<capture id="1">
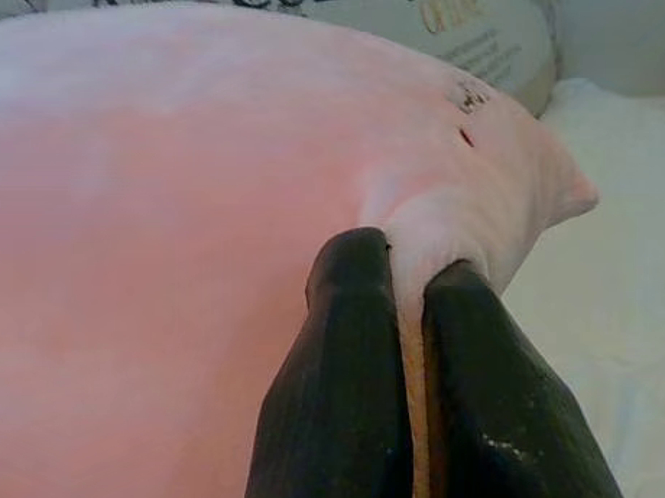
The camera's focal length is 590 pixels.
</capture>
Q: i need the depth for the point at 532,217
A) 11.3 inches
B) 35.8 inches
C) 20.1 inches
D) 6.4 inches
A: D
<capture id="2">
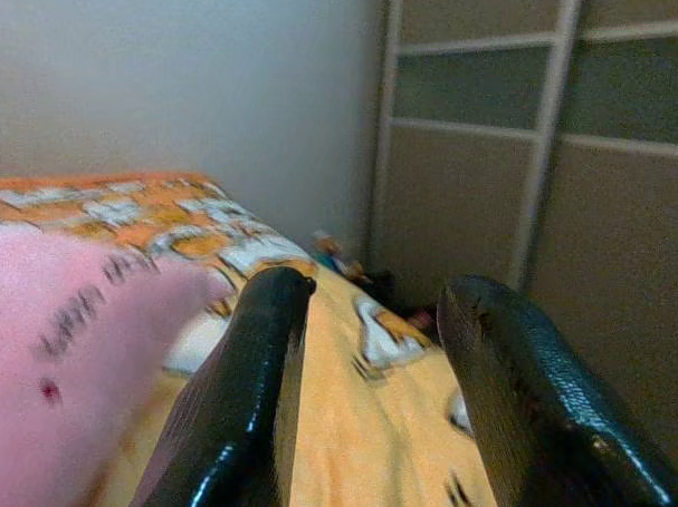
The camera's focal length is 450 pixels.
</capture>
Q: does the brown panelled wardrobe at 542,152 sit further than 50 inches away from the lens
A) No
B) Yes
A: A
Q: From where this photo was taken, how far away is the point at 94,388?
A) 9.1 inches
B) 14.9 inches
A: A
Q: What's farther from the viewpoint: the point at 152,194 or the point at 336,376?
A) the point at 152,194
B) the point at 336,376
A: A
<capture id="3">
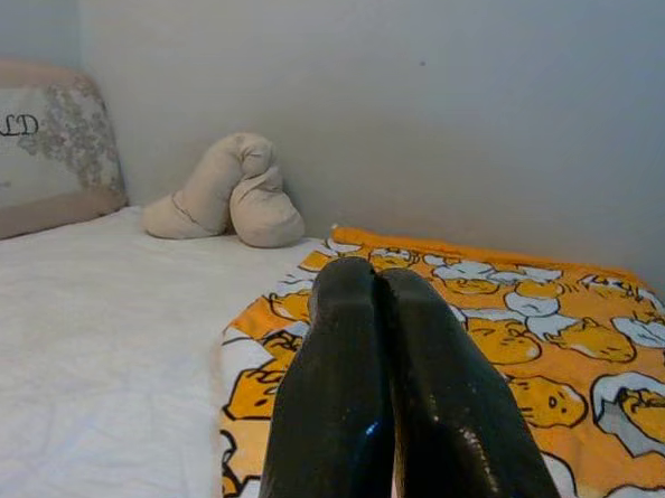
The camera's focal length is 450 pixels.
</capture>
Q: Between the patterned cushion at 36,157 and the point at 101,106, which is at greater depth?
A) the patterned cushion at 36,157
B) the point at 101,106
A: B
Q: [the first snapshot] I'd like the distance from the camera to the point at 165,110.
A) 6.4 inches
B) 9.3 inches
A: A
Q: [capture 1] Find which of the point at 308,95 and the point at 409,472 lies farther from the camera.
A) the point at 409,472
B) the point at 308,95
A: B
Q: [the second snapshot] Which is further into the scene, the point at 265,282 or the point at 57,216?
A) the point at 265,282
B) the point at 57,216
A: B
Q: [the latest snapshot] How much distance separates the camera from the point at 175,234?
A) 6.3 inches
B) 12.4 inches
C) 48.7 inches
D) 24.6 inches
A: C
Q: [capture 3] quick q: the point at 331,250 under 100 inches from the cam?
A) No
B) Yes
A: B
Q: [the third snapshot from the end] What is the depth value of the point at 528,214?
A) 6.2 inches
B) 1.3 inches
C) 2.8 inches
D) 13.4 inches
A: A
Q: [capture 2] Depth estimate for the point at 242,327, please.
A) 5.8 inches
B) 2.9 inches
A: B
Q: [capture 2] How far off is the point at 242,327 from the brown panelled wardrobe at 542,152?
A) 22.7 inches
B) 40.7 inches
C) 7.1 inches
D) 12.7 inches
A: B
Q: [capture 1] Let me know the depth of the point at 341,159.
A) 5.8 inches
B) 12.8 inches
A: A
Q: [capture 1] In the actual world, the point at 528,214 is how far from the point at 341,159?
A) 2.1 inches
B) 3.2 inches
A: A
